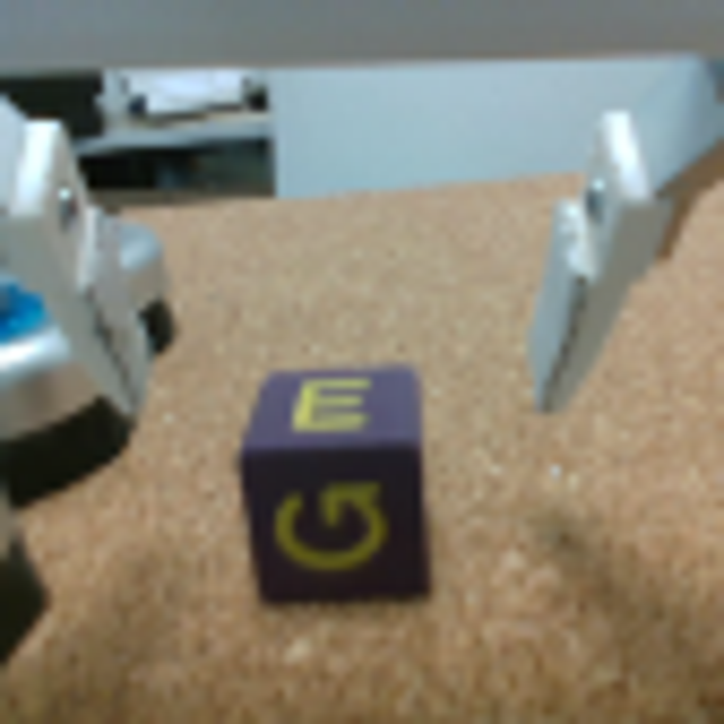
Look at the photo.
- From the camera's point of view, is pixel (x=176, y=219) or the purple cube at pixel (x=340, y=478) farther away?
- Pixel (x=176, y=219) is farther.
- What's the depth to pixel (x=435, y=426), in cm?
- Roughly 24.7 cm from the viewpoint.
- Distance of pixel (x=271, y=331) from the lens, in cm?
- Estimated at 32.4 cm.
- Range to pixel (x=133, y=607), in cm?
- Approximately 18.5 cm.
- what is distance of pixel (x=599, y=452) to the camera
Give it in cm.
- Around 22.7 cm.
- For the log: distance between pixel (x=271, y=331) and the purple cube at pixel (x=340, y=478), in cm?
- Around 16.1 cm, point to point.
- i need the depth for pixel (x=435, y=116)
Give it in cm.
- Depth: 96.7 cm.
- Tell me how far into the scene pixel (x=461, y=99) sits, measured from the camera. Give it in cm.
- 94.9 cm.
